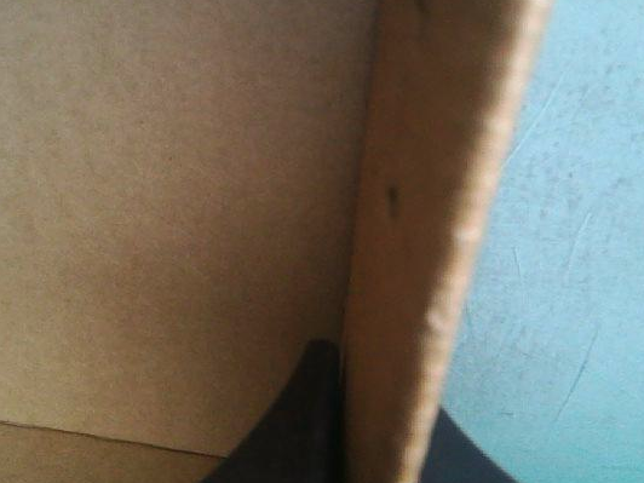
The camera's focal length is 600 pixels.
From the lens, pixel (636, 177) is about 22.2 centimeters away.
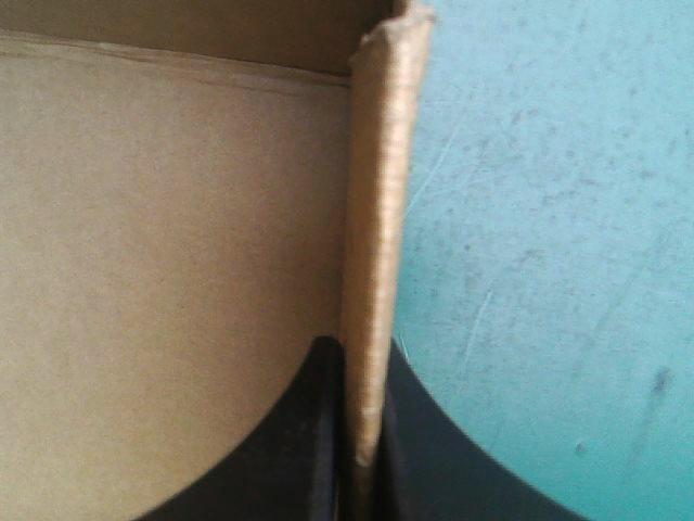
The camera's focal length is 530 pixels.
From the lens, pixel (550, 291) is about 18.8 centimeters away.
